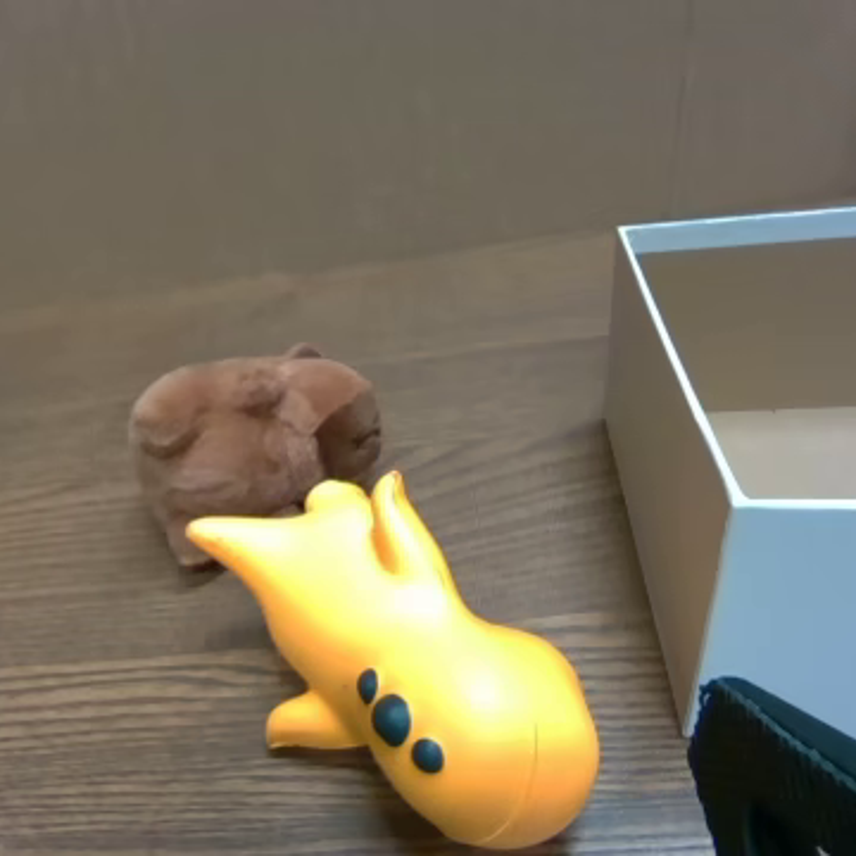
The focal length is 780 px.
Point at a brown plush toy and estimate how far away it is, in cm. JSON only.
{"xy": [253, 426], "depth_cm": 32.6}
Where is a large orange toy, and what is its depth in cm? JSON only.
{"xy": [448, 690], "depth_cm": 20.4}
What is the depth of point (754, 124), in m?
0.545
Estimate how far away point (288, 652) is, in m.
0.260
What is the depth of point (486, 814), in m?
0.198
